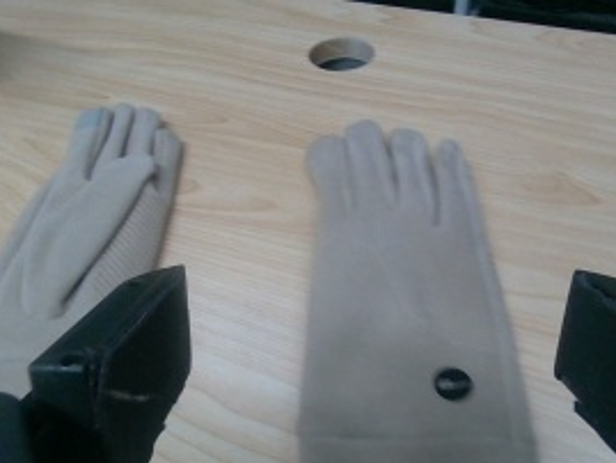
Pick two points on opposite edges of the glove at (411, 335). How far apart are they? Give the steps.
Physical size ≈ 8.6 cm
Endpoints: (308, 335), (511, 335)
Size in the image = 511 − 308 = 203 px
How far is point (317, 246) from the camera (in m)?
0.24
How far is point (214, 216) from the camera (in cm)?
27.6
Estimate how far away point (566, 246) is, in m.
0.25
